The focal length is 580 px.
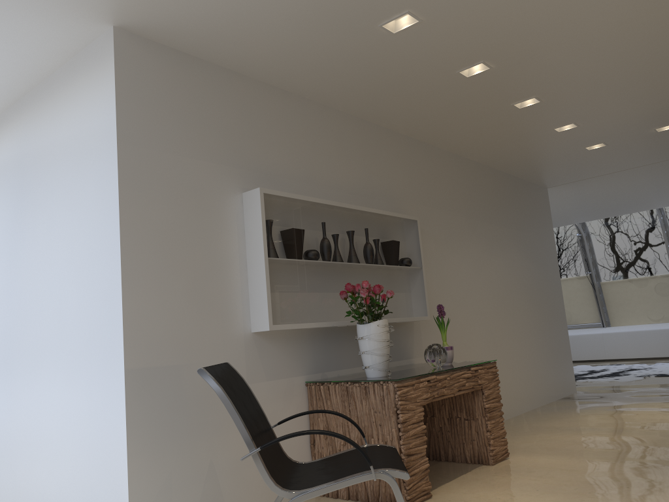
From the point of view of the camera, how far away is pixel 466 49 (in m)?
3.96

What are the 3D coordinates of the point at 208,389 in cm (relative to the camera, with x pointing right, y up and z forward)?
(-74, -82, 340)

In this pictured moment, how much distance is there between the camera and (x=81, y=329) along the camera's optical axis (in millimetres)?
3350

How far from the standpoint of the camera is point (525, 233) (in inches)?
295

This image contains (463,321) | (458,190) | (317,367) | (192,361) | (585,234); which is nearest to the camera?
(192,361)

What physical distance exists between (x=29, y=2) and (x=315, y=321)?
8.15ft

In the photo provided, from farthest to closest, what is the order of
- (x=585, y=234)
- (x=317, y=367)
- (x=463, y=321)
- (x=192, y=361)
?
(x=585, y=234) → (x=463, y=321) → (x=317, y=367) → (x=192, y=361)

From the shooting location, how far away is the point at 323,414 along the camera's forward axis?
3886mm

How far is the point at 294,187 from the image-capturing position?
426 centimetres

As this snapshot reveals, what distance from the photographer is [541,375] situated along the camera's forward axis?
281 inches

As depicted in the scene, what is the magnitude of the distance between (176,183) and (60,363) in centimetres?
130

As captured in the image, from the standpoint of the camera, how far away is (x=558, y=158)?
6885mm

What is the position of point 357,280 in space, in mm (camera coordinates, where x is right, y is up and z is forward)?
(175, -220, 4378)

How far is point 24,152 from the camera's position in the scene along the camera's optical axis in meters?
4.02

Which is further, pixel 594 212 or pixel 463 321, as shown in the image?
pixel 594 212

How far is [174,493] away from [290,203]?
1.91 m

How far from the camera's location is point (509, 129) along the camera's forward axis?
568 centimetres

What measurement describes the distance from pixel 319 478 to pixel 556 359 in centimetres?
576

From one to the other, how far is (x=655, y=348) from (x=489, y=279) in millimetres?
7549

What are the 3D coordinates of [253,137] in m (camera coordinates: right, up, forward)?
(-0.56, 0.79, 4.02)

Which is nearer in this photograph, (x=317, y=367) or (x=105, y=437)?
(x=105, y=437)

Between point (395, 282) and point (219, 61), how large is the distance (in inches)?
85.6

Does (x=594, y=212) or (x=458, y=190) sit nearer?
(x=458, y=190)
